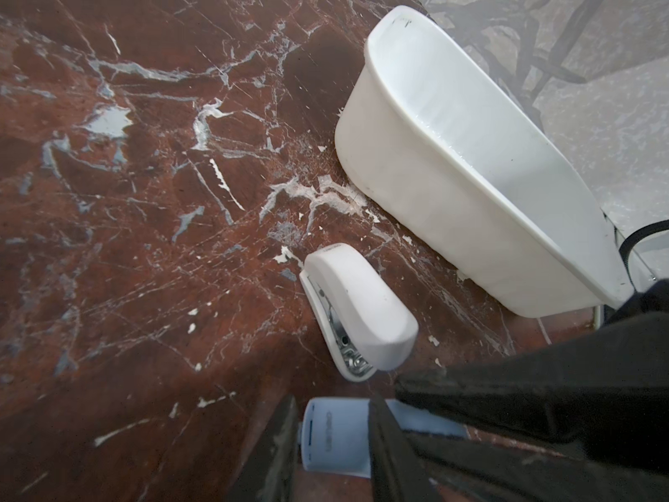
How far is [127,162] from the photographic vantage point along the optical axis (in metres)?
0.13

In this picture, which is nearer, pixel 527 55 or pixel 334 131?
pixel 334 131

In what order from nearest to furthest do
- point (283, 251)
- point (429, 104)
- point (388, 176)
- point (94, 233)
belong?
point (94, 233) < point (283, 251) < point (388, 176) < point (429, 104)

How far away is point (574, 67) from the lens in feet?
1.55

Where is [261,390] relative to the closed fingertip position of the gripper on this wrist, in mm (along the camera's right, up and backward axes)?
(-29, -4, -23)

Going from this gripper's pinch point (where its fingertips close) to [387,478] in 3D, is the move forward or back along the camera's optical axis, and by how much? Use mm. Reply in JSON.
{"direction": "back", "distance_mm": 30}

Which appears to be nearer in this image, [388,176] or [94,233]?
[94,233]

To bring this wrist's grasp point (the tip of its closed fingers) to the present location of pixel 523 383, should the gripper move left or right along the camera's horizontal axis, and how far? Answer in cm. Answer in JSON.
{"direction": "right", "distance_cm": 5.5}

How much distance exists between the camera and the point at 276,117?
19.0 cm

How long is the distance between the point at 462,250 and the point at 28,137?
23.0 centimetres

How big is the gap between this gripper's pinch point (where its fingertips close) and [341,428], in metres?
0.01

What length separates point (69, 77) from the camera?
0.427 ft

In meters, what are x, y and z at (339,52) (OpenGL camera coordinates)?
(0.005, 0.181, -0.273)

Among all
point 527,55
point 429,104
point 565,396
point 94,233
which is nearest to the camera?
point 565,396

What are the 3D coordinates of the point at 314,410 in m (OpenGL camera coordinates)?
(-0.008, -0.058, -0.110)

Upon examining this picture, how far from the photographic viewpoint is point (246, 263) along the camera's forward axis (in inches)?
5.38

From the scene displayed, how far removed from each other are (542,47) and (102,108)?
2.119 ft

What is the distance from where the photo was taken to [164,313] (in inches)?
4.37

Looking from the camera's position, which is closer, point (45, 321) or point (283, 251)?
point (45, 321)

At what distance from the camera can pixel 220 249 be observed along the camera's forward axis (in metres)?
0.13

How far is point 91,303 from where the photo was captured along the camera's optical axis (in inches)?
3.98

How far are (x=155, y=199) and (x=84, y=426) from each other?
0.08m

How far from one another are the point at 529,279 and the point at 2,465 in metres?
0.25

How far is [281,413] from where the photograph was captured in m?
0.08

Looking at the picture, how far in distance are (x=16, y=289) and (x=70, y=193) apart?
0.04 meters

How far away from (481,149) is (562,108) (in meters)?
0.36

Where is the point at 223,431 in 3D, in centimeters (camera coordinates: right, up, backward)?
(-4.2, -6.3, -10.5)
